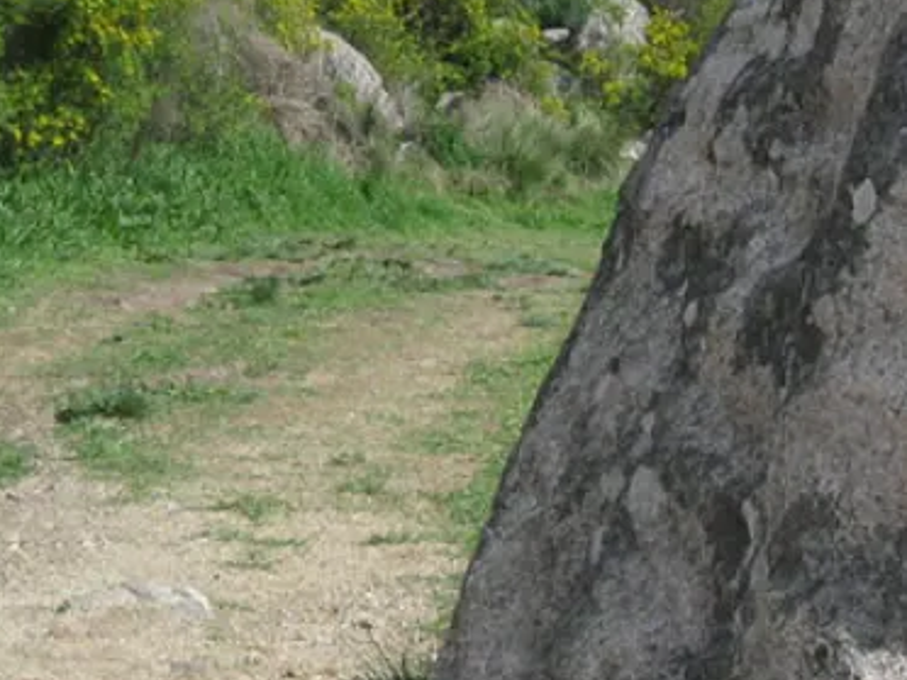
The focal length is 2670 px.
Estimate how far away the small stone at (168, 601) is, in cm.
706.2
